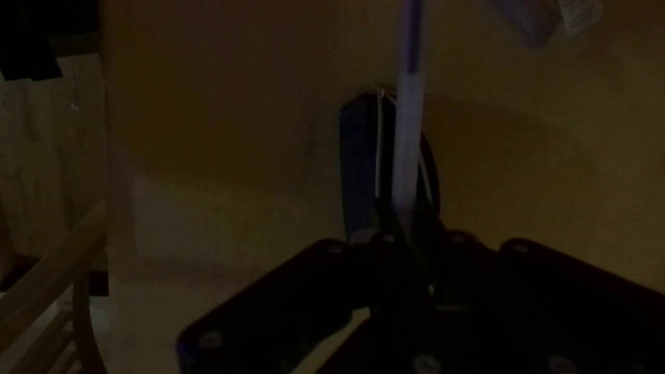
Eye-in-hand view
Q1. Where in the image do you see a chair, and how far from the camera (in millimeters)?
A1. [52, 267], 552 mm

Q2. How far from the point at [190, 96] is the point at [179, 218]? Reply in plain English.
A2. It's about 115 mm.

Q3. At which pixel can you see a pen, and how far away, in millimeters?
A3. [411, 114], 155 mm

